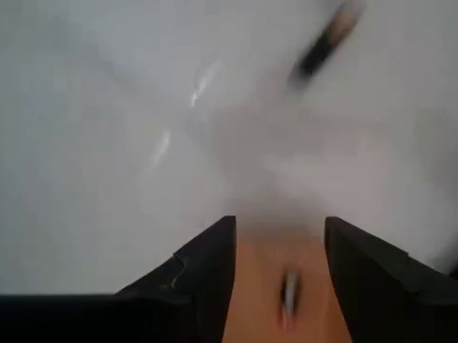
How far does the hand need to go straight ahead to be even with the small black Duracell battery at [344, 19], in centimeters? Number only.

11.3

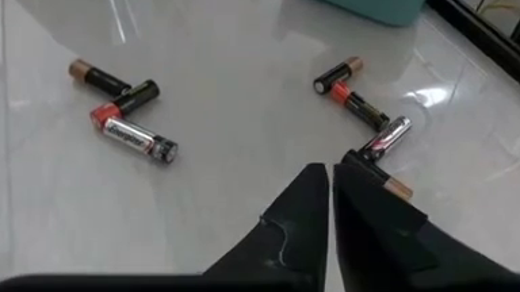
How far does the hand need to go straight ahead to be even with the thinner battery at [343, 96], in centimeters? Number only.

22.0

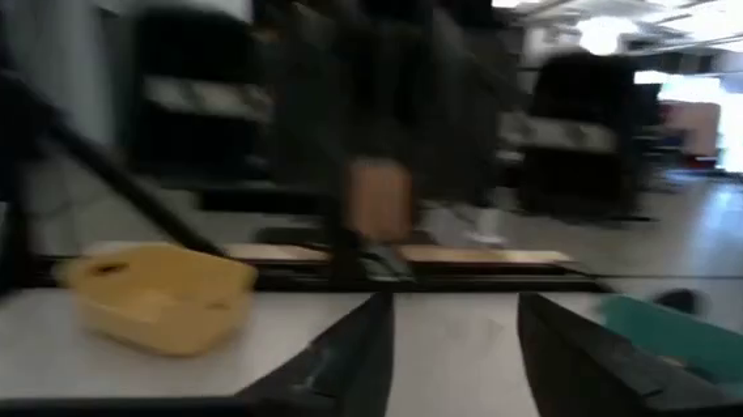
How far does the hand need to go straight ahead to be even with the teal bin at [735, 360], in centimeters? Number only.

23.7

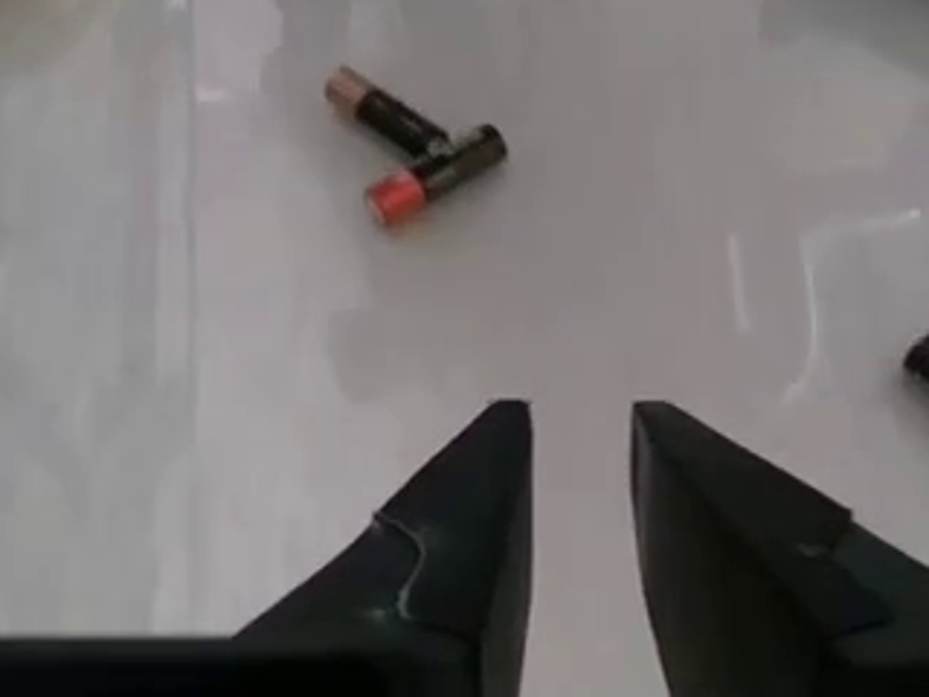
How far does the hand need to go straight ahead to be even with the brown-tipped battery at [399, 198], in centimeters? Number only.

19.2

